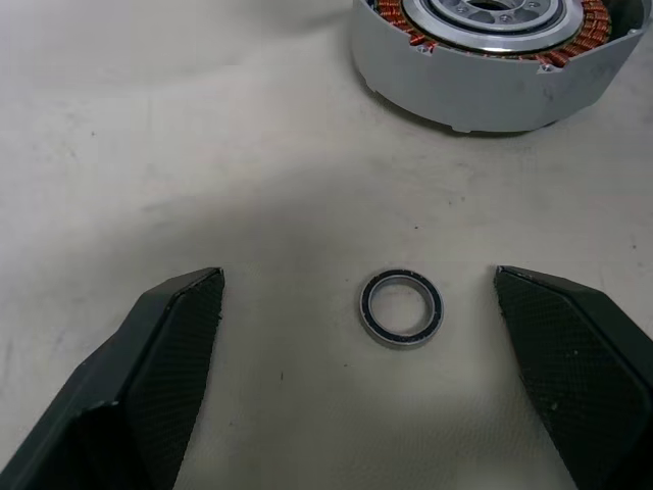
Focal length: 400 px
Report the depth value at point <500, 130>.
12.4 centimetres
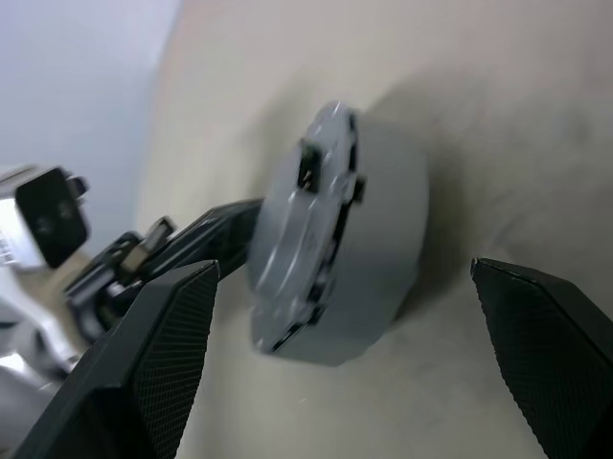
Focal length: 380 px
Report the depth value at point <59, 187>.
19.1 centimetres
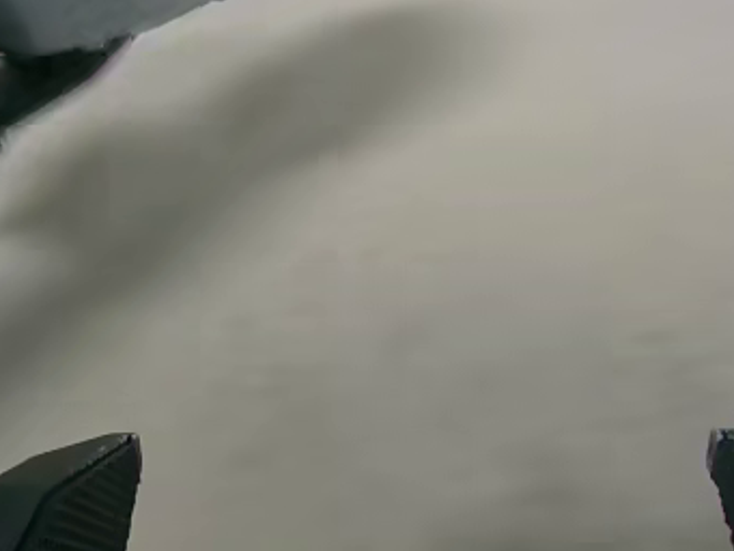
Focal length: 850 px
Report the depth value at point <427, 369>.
17.4 centimetres
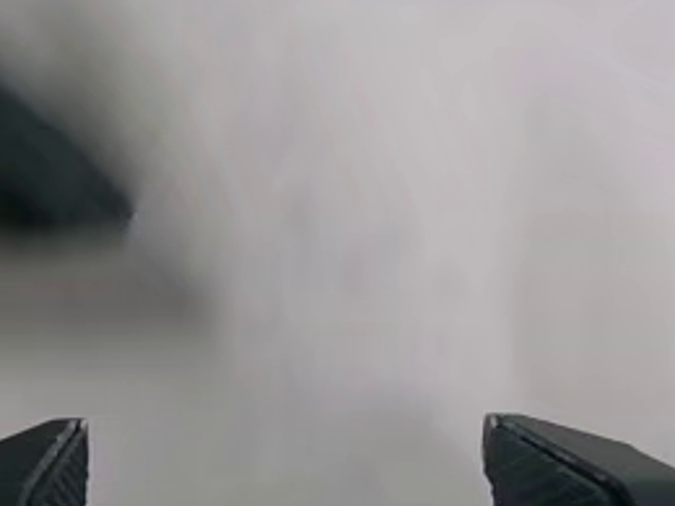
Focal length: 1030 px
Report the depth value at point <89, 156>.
16.7 centimetres
